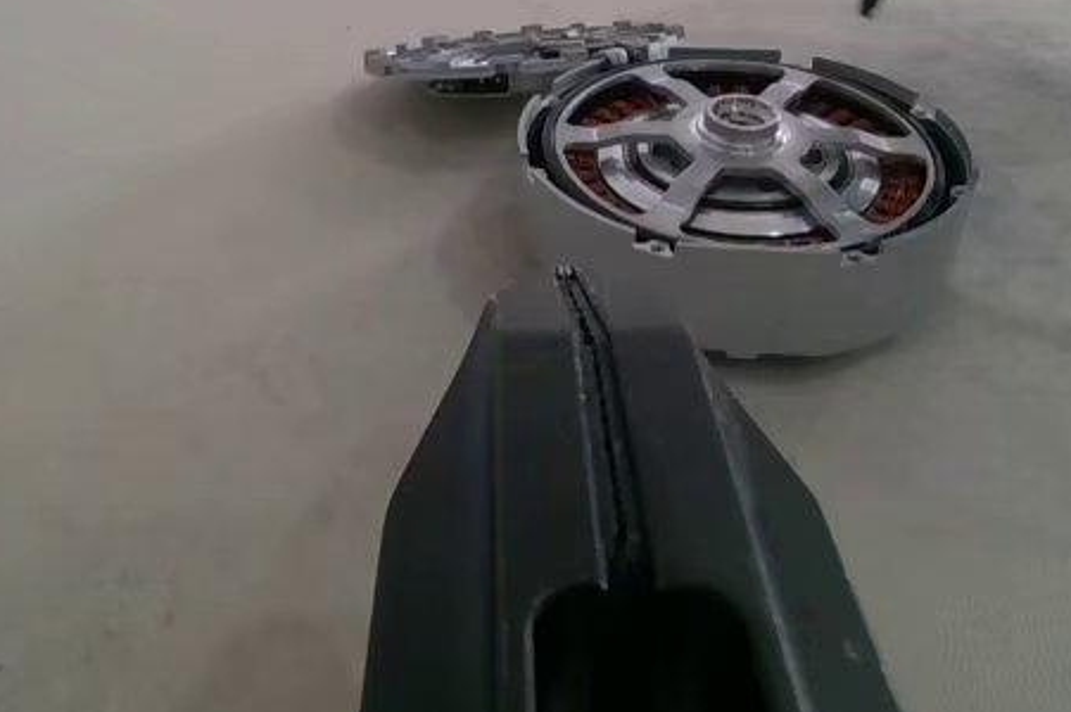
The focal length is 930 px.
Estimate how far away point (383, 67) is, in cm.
27.1
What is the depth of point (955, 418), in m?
0.172
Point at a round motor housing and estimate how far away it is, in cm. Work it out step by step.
Pixel: (782, 198)
Edges: (527, 193), (965, 215)
Size in the image = √((965 - 527)² + (215 - 193)²) = 439 px
Real size ≈ 8.8 cm
Distance = focal length × real size / size in the image = 930 × 8.8 / 439 = 18.6 cm
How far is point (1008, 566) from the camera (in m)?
0.143
